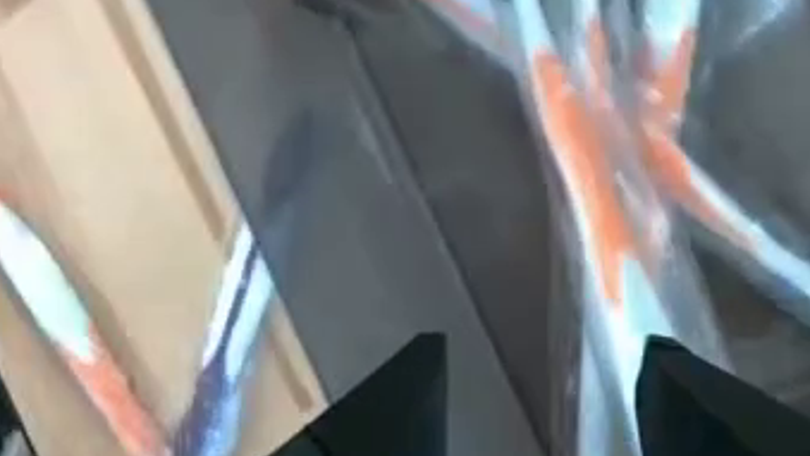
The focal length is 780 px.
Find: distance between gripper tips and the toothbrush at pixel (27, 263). 21.3 centimeters
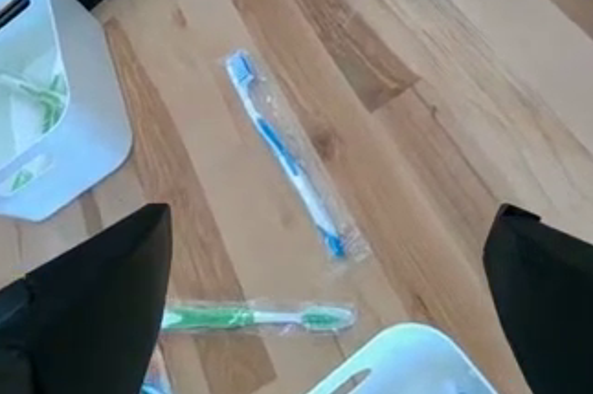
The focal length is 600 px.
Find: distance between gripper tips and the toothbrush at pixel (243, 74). 35.9 centimeters
